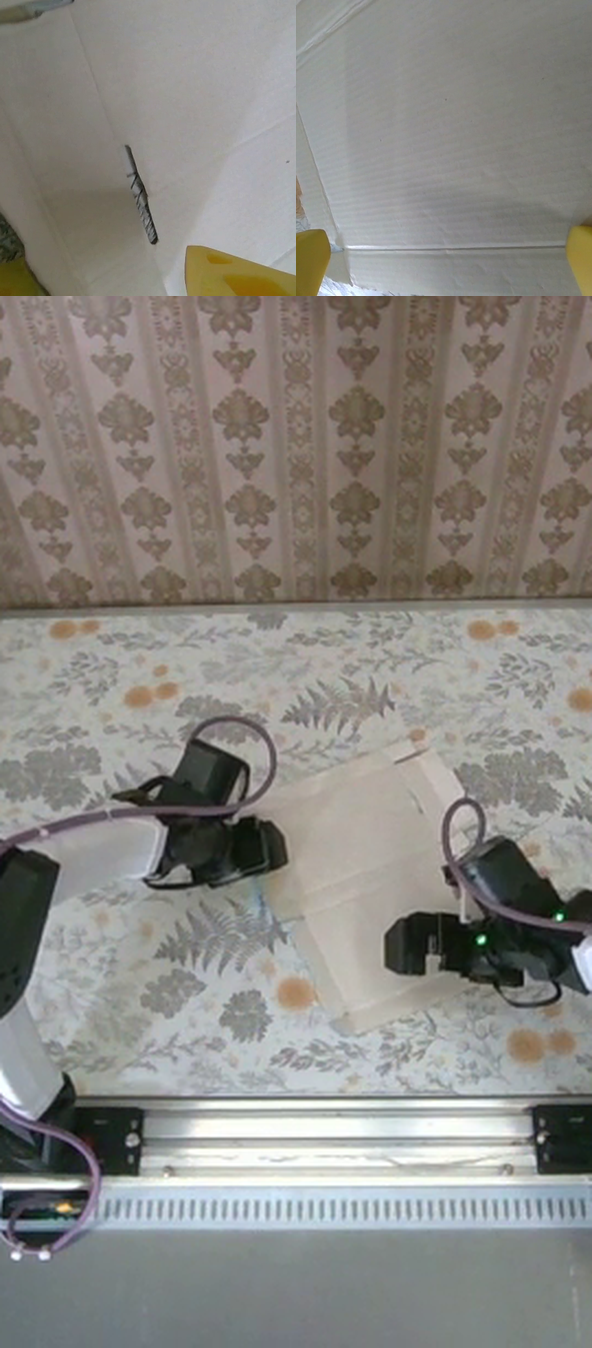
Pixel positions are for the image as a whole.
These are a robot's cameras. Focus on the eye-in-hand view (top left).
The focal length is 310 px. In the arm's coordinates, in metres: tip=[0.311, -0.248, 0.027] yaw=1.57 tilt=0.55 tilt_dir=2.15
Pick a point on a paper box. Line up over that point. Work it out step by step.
Paper box: pixel (97, 220)
Going straight down, the gripper lands at: (94, 237)
Gap right in the image ≈ 0.001 m
Gap up in the image ≈ 0.007 m
Image right, in the arm's axes = (cos(yaw), sin(yaw)) = (cos(1.57), sin(1.57)) = (0.001, 1.000)
Image up, in the arm's axes = (-sin(yaw), cos(yaw)) = (-1.000, 0.001)
Move = gap right · image right + gap up · image up = 0.001 · (0.001, 1.000) + 0.007 · (-1.000, 0.001) = (-0.007, 0.001) m
New position = tip + move = (0.311, -0.248) + (-0.007, 0.001) = (0.304, -0.247) m
Length of the move = √((-0.007)² + 0.001²) = 0.007 m
Lined up before moving (within 0.02 m)? 0.007 < 0.02, so yes
